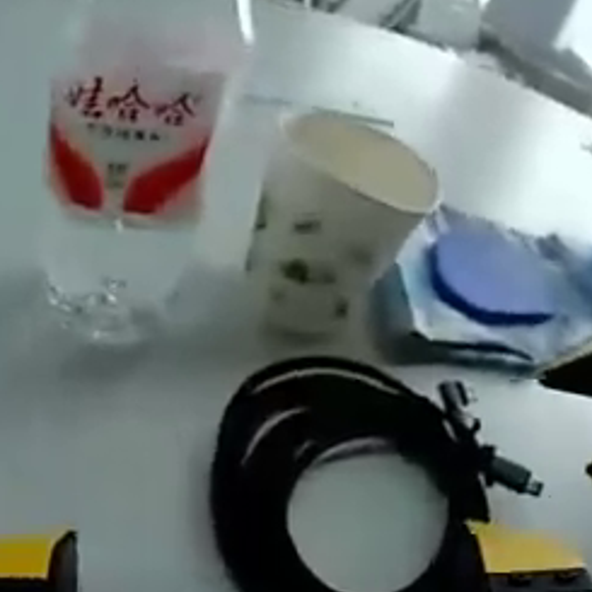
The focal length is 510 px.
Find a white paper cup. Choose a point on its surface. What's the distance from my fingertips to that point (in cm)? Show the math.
Where the fingertips would meet: pixel (237, 514), depth ≈ 12.4 cm
White paper cup: pixel (349, 192), depth ≈ 16.4 cm
Ahead = object depth - fingertip depth = 16.4 - 12.4 = 4.0 cm
Right of the fingertips ≈ 3.6 cm
Down from the fingertips ≈ -9.2 cm
Straight-line distance = √(ahead² + right² + down²) = √(4.0² + 3.6² + (-9.2)²) = 10.7 cm
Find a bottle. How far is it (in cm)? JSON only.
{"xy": [143, 85], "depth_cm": 11.9}
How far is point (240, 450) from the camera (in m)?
0.17
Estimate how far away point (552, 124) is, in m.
0.88
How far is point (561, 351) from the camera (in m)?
0.27
